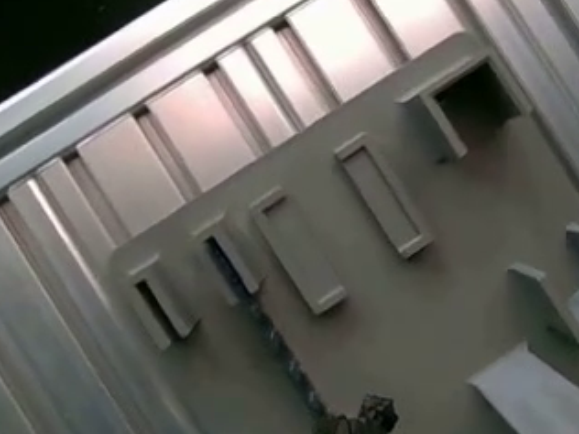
- pixel (539, 299) distance from lens (mm): 326
- camera range to pixel (506, 37) (mm): 347
- pixel (446, 141) distance from lens (mm): 313
- pixel (497, 121) z distance from camera (mm): 344
